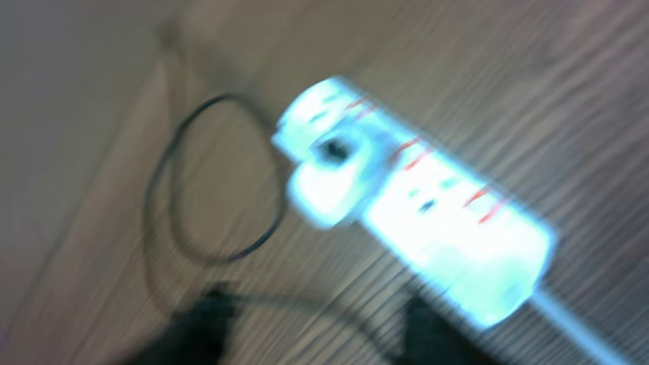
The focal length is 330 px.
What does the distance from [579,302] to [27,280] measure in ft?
2.293

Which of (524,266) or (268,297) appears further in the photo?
(268,297)

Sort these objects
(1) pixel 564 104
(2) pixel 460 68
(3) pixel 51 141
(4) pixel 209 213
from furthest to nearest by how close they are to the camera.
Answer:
(3) pixel 51 141
(4) pixel 209 213
(2) pixel 460 68
(1) pixel 564 104

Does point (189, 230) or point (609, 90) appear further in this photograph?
point (189, 230)

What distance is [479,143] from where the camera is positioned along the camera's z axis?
0.714 feet

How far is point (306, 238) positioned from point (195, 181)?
155mm

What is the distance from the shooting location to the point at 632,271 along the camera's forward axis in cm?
17.3

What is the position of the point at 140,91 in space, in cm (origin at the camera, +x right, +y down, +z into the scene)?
(-23.9, -11.8, 43.2)

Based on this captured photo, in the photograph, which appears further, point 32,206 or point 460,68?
point 32,206

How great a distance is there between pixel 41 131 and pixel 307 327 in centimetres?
39.4

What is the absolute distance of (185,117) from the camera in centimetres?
37.8

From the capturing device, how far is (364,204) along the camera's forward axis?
0.698 feet

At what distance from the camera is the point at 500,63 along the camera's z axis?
217 mm

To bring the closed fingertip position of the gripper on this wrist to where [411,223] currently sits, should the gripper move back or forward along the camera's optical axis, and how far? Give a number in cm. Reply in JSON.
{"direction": "forward", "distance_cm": 11.5}

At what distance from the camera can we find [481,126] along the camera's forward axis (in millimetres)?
218

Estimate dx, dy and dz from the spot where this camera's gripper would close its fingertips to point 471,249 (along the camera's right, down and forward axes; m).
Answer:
(0.087, 0.005, 0.095)

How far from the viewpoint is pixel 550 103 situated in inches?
7.87

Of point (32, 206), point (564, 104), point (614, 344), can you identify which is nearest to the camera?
point (614, 344)

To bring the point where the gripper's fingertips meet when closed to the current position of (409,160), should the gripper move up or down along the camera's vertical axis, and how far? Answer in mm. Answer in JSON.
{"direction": "up", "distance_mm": 48}

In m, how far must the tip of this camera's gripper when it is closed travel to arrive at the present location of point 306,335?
0.193

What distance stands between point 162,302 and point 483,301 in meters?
0.324

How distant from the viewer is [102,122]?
0.430 metres

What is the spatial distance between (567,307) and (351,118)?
0.576 feet

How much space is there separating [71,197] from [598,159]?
0.592 m

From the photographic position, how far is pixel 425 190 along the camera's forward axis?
0.673 ft

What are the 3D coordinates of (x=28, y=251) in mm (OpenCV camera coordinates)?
(-435, 105, 485)

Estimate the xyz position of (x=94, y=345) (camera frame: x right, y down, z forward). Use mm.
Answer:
(-290, 210, 416)
